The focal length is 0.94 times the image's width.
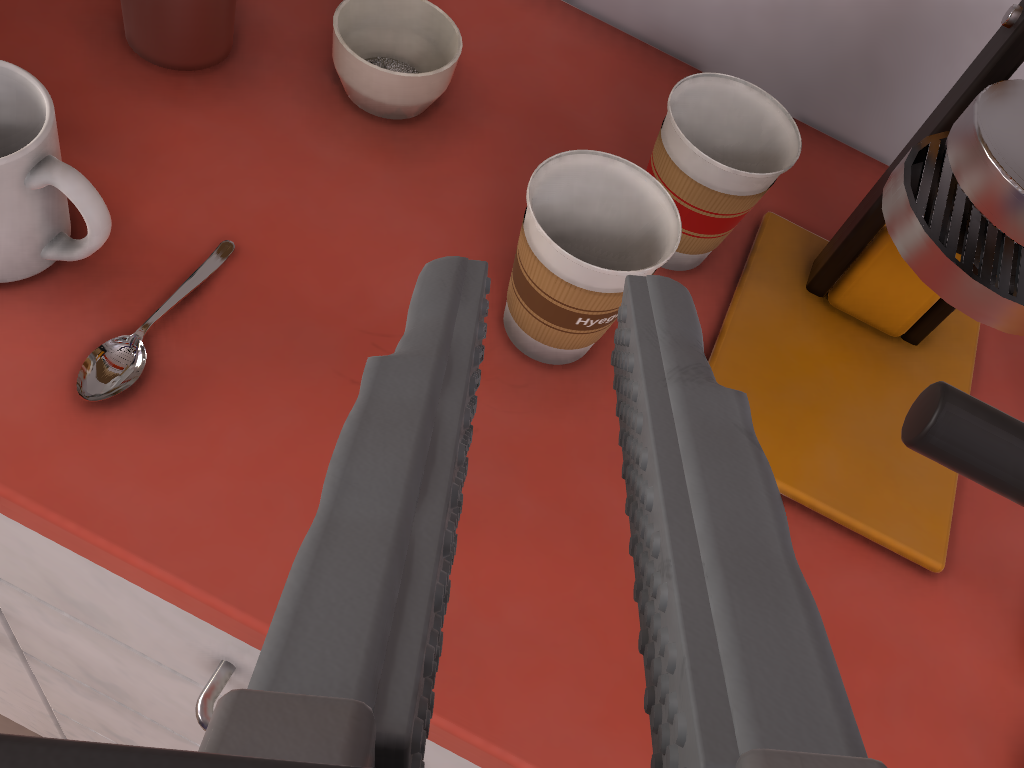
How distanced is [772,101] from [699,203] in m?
0.088

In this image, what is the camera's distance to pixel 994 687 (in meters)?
0.564

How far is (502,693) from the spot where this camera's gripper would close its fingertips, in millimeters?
363

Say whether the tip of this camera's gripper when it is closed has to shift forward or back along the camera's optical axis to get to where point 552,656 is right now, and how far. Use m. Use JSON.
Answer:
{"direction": "forward", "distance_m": 0.338}

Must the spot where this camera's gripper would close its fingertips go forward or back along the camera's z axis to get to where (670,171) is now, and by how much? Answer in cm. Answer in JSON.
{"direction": "forward", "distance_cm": 44.4}

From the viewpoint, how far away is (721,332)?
64.8 cm

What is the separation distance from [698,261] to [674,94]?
4.79 inches

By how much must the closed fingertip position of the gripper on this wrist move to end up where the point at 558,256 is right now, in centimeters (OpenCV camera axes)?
(1.8, -5.6, 35.0)

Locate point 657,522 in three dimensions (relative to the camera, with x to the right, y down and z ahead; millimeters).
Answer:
(16, 16, 108)

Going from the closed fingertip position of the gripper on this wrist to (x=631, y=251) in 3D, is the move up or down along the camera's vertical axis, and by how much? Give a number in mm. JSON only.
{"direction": "up", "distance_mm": 68}

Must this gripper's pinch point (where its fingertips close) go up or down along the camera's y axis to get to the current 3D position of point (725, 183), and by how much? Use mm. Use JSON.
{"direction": "up", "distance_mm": 111}

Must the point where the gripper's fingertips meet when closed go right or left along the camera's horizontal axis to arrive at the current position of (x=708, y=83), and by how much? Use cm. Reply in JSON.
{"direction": "right", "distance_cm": 12.1}

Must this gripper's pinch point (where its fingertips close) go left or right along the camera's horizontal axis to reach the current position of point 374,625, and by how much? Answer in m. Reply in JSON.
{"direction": "left", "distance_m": 0.019}

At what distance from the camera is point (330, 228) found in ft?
2.040

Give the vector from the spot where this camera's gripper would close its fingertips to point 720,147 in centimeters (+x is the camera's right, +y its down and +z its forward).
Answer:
(13.7, -15.1, 49.9)

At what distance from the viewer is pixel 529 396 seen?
59.1cm

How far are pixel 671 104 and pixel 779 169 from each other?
83 mm

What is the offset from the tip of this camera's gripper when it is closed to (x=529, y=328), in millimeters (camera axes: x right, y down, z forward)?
(4, -21, 414)

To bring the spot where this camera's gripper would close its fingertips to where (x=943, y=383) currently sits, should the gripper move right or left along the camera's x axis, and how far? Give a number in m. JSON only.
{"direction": "right", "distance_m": 0.141}

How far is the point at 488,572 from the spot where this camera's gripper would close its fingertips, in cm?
37.3
